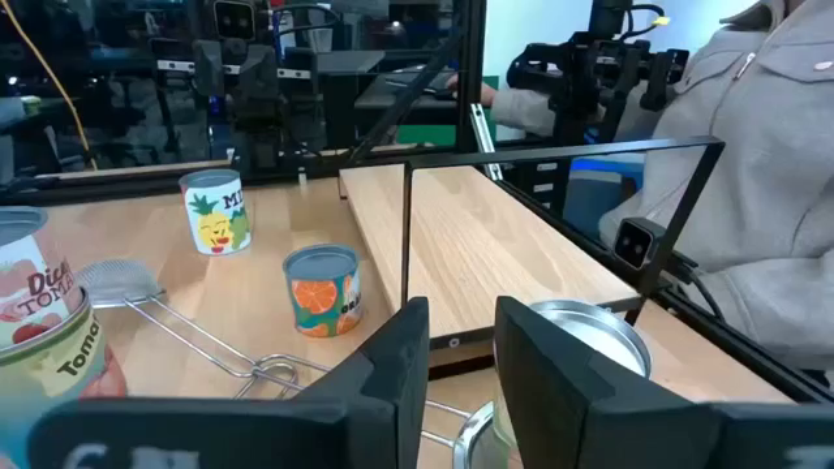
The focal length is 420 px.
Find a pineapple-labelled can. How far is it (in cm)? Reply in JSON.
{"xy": [213, 193], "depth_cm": 46.1}
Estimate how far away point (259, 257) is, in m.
0.487
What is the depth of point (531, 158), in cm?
22.8
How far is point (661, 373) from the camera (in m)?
0.327
